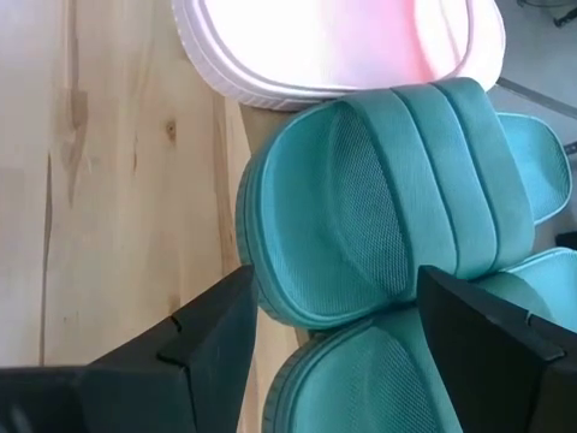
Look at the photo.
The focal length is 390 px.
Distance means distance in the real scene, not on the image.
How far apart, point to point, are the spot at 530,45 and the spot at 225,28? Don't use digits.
three hundred twenty-two centimetres
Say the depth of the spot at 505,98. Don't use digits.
two hundred twenty-eight centimetres
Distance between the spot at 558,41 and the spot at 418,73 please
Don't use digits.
three hundred sixty centimetres
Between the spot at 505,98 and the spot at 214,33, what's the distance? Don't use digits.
two hundred sixty centimetres
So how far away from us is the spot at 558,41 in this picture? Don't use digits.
two hundred eighty-nine centimetres
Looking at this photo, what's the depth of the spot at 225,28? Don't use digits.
sixteen centimetres
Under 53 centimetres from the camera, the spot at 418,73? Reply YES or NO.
YES
